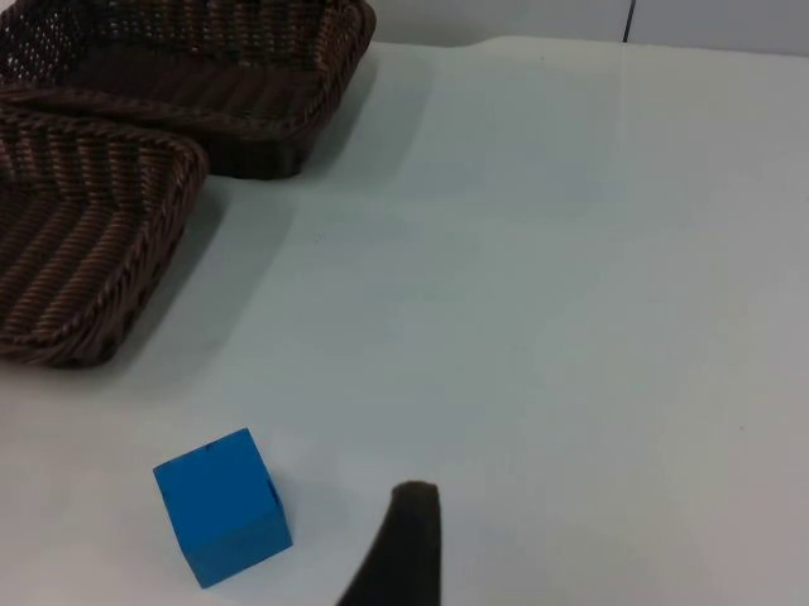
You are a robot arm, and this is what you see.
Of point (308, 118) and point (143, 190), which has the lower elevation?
Of point (308, 118) and point (143, 190), point (143, 190) is lower.
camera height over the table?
The camera is 15.2 inches above the table.
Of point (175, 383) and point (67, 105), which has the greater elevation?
Of point (175, 383) and point (67, 105), point (67, 105) is higher.
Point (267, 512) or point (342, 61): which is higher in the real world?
The one that's higher is point (342, 61).
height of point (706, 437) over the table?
Relative to the table, the height of point (706, 437) is 0.0 inches.
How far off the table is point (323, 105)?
Measured up from the table, point (323, 105) is at 2.6 inches.
